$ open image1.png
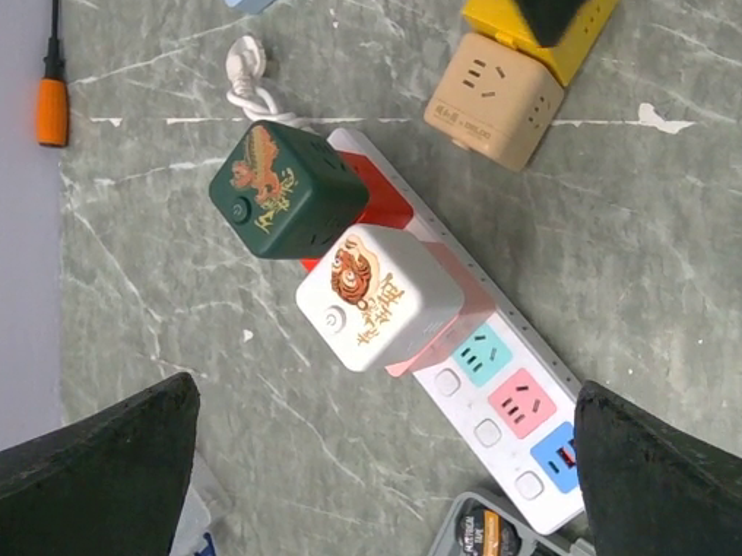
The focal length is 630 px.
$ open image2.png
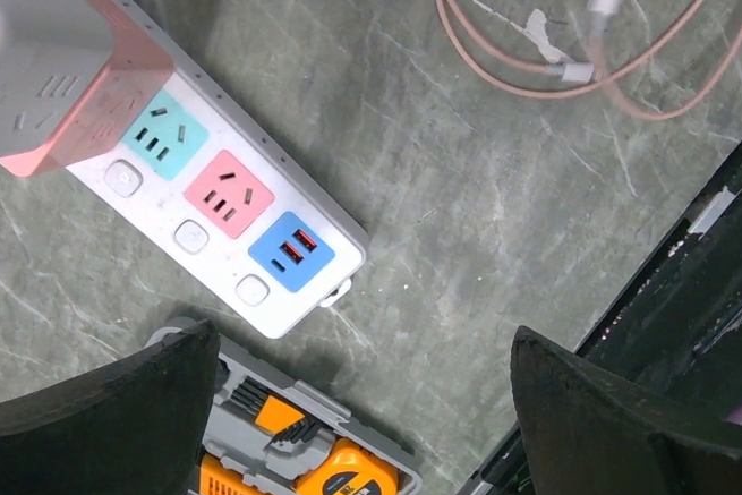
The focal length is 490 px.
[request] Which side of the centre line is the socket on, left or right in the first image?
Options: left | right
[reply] right
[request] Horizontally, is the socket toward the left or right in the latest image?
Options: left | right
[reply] left
